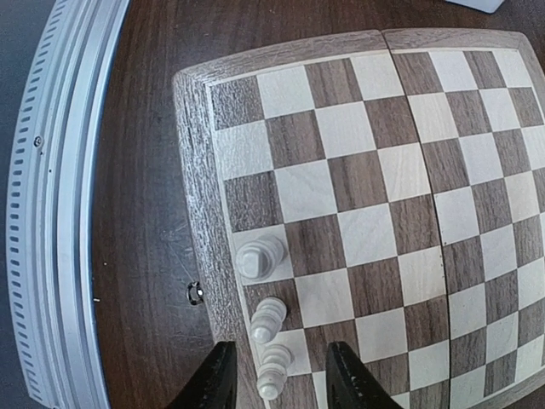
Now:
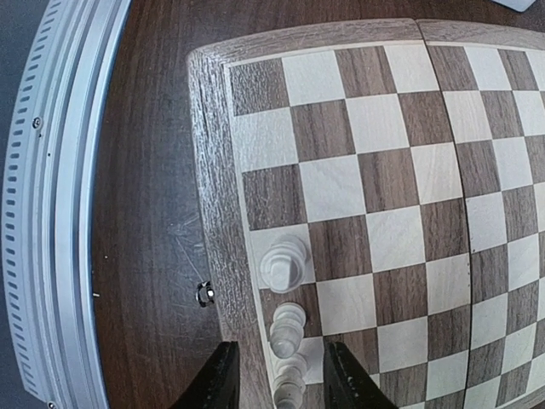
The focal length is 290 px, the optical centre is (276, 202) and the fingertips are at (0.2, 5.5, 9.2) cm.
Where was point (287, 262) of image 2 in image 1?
[256, 252]
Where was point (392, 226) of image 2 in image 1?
[363, 223]
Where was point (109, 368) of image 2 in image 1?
[110, 370]
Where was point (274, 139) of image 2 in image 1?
[251, 149]
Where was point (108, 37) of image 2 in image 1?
[102, 60]
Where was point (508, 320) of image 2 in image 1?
[488, 310]
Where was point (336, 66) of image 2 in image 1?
[306, 80]
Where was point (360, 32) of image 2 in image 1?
[328, 47]
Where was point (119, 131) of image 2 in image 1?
[114, 148]
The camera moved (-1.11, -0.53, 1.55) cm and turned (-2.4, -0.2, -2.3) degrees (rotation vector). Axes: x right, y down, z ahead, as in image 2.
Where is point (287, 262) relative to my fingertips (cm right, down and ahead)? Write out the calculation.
Match in image 1: (256, 252)
Lens distortion: small
Without the rotation = (256, 252) rotated by (2.4, 0.2, 2.3) degrees = (255, 239)
Parallax in x = 255 − 287 = -32 px
Pixels from centre = 255 − 276 = -21 px
Depth = (focal length × move right − pixels from centre × move ahead) / parallax = (290 × (-1.11) − (-21) × 1.55) / (-32) = (-321.9 − (-32.55)) / (-32) = -289.35 / (-32) = 9.0 cm
Right of the camera = (x − centre x) × depth / focal length = (287 − 276) × 9.0 / 290 = 0.3 cm
Down from the camera = (y − centre y) × depth / focal length = (262 − 202) × 9.0 / 290 = 1.9 cm
Offset = (right, down, depth) − fingertips = (0.3, 1.9, 9.0) − (0.2, 5.5, 9.2) = (0.1, -3.6, -0.2) cm
Between the fingers? no
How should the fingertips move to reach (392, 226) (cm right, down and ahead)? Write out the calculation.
Match in image 1: (363, 223)
Lens distortion: too large to triangulate
Estimated depth ≈ 13.9 cm
Right of the camera ≈ 5.9 cm
Down from the camera ≈ 1.2 cm
Offset = (right, down, depth) − fingertips = (5.9, 1.2, 13.9) − (0.2, 5.5, 9.2) = (5.7, -4.3, 4.7) cm
Between the fingers? no
